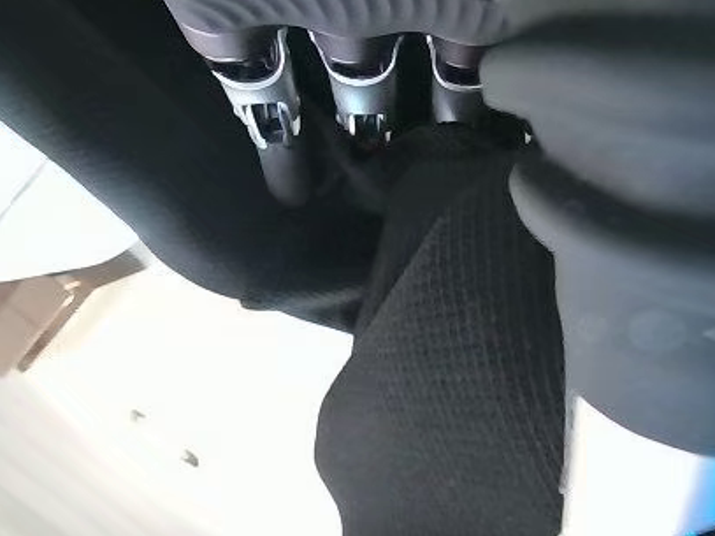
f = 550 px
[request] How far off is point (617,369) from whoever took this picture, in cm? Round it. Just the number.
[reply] 7
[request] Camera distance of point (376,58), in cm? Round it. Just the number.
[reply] 12
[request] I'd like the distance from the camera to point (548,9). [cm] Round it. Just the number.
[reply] 6
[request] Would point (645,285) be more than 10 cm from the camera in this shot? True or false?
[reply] false
